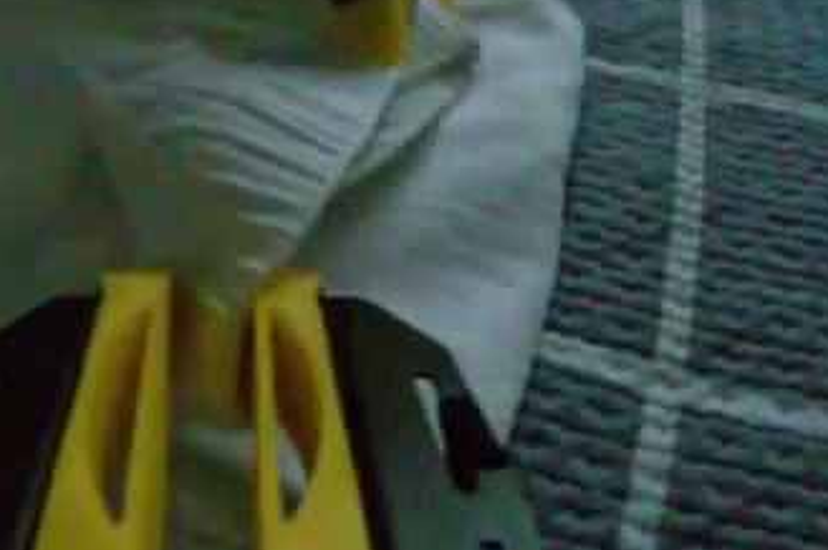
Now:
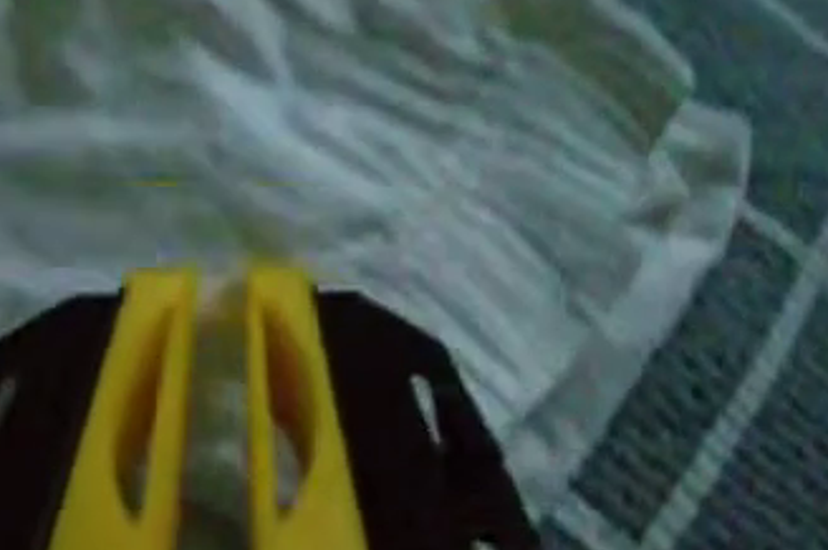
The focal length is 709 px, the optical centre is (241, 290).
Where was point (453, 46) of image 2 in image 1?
moved
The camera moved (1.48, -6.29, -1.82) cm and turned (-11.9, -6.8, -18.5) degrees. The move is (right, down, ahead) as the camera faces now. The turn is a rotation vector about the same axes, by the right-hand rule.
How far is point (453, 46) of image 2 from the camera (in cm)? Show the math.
Match in image 1: it moved, so can't triangulate
Estimated depth: about 26.9 cm
